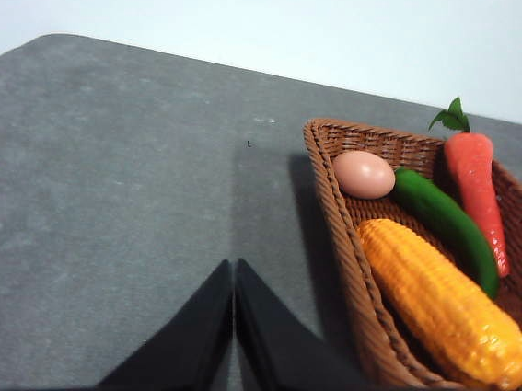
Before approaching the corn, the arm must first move 11.9cm to the right and 8.2cm down.
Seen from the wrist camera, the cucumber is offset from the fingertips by 17.8cm to the right.
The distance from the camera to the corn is 24.1cm.
